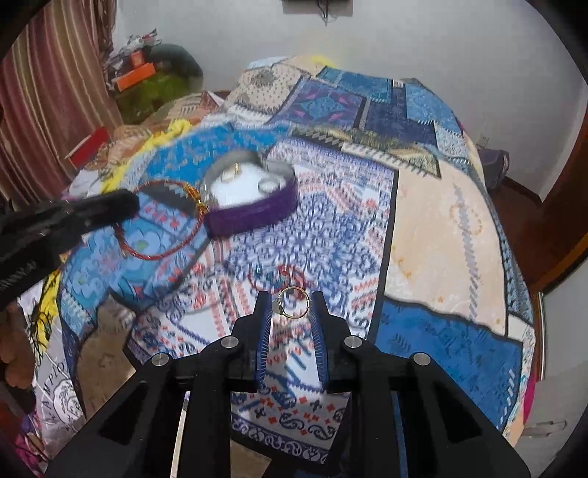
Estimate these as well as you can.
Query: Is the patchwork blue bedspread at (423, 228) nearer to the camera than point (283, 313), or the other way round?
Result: Point (283, 313)
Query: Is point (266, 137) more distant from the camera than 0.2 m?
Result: Yes
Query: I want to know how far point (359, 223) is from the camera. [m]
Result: 0.217 m
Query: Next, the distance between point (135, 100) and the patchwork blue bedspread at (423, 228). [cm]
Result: 184.2 cm
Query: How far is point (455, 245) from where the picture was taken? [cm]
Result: 20.1 cm
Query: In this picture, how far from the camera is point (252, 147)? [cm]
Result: 33.0 cm
